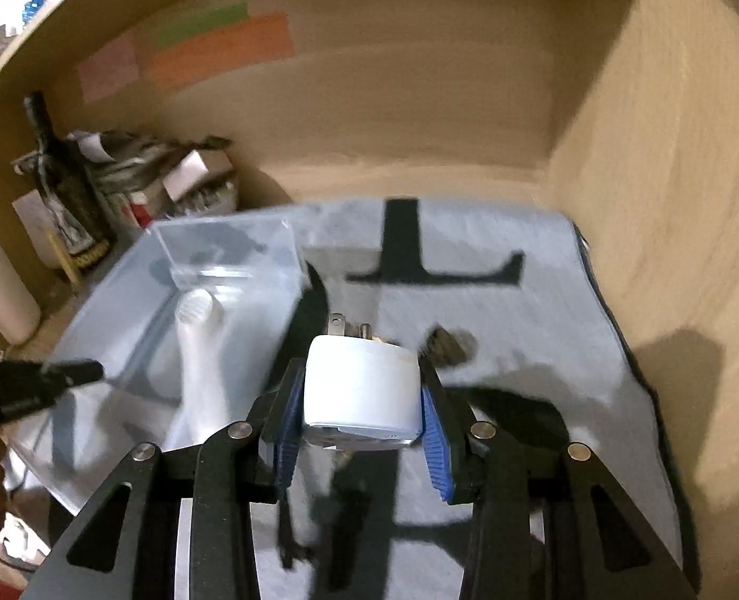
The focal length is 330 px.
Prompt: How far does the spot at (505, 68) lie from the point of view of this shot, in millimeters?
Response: 291 mm.

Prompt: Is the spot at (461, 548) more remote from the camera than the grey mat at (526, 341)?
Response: Nope.

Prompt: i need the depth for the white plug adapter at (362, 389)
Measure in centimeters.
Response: 9.4 cm.

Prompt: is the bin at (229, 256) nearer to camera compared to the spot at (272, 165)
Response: Yep.

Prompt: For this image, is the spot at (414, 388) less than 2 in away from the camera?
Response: Nope.

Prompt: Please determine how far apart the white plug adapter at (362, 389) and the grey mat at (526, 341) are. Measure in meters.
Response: 0.192 m.

